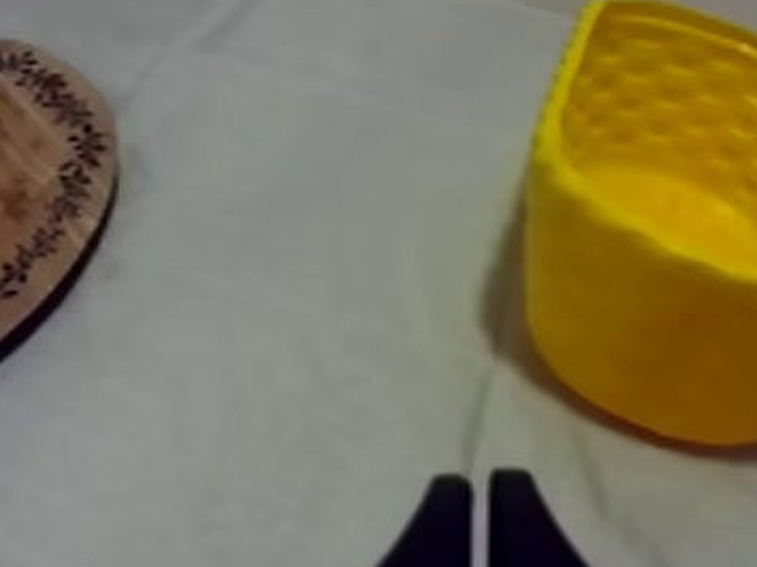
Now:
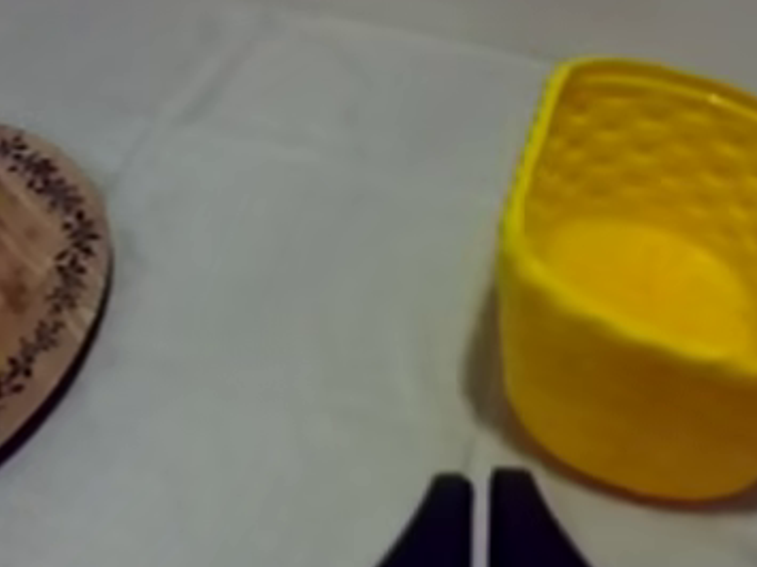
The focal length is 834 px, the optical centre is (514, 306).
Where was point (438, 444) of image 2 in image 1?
[451, 373]
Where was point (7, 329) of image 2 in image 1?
[4, 235]
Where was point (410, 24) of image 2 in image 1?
out of view
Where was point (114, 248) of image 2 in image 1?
[120, 161]
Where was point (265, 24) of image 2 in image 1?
out of view
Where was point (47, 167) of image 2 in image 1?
[57, 82]
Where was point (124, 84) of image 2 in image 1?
[140, 10]
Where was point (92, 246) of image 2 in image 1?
[98, 157]
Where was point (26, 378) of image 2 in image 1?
[20, 283]
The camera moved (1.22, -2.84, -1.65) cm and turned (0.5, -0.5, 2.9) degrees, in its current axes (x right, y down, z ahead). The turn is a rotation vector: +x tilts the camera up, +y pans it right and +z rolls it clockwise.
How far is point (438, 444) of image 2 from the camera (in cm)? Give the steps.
Match in image 1: (451, 373)
Lens distortion: small
Without the rotation = (451, 373) rotated by (-0.5, 0.5, -2.9) degrees = (462, 383)
Disparity in y = 383 - 444 = -61 px
Pixels from centre = 383 - 306 = 77 px
Depth = (focal length * move down - pixels from centre * move ahead) / disparity = (834 * (-2.84) - 77 * (-1.65)) / (-61) = (-2368.56 - (-127.05)) / (-61) = -2241.51 / (-61) = 36.7 cm
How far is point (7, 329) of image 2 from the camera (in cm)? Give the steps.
Match in image 1: (4, 235)
Lens distortion: too large to triangulate
Estimated depth ~ 34.7 cm
